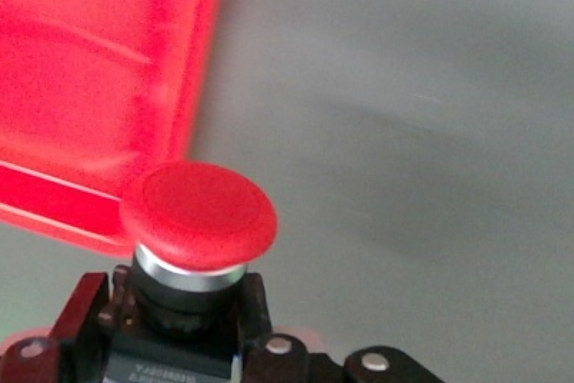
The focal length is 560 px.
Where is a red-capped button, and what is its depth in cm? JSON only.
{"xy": [200, 216], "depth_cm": 12.7}
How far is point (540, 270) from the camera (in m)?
0.336
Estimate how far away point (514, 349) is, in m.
0.370
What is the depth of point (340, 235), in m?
0.357
